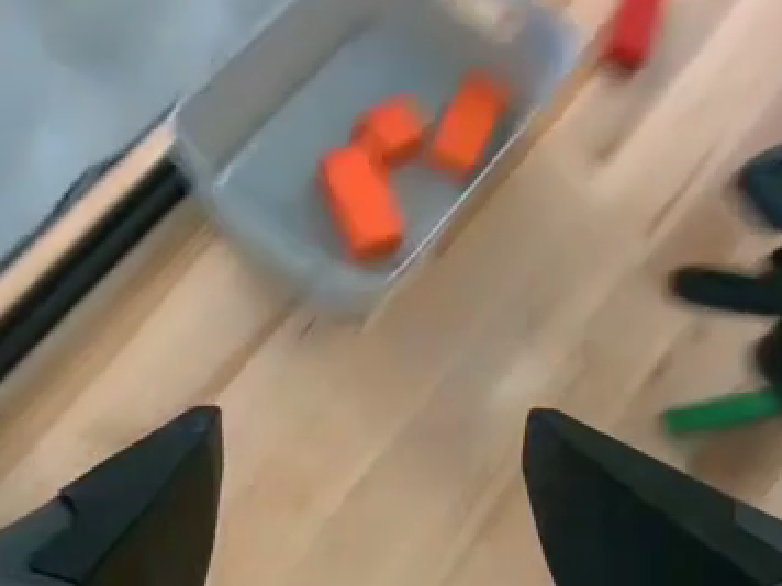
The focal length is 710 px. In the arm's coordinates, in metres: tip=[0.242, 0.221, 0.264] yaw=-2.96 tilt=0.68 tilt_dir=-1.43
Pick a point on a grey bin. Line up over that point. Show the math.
Grey bin: at (407, 16)
Where the gripper would land: (326, 528)
Offset right in the picture ≈ 0.052 m
Offset up in the picture ≈ 0.307 m
Picture right, in the arm's axes = (cos(yaw), sin(yaw)) = (cos(-2.96), sin(-2.96)) = (-0.984, -0.181)
Picture up, in the arm's axes = (-sin(yaw), cos(yaw)) = (0.181, -0.984)
Move = offset right · picture right + offset up · picture up = 0.052 · (-0.984, -0.181) + 0.307 · (0.181, -0.984) = (0.004, -0.311) m
New position = tip + move = (0.242, 0.221) + (0.004, -0.311) = (0.246, -0.090) m
Distance to move = √(0.004² + (-0.311)²) = 0.311 m
Lined up already (within 0.02 m)? 0.311 ≥ 0.02, so no
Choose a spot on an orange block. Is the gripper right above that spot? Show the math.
Orange block: at (363, 200)
Where the gripper would land: (326, 528)
Offset right in the picture ≈ 0.020 m
Offset up in the picture ≈ 0.171 m
Picture right, in the arm's axes = (cos(yaw), sin(yaw)) = (cos(-2.96), sin(-2.96)) = (-0.984, -0.181)
Picture up, in the arm's axes = (-sin(yaw), cos(yaw)) = (0.181, -0.984)
Move = offset right · picture right + offset up · picture up = 0.020 · (-0.984, -0.181) + 0.171 · (0.181, -0.984) = (0.011, -0.172) m
New position = tip + move = (0.242, 0.221) + (0.011, -0.172) = (0.253, 0.049) m
Distance to move = √(0.011² + (-0.172)²) = 0.172 m
Lined up (within 0.02 m)? 0.172 ≥ 0.02, so no
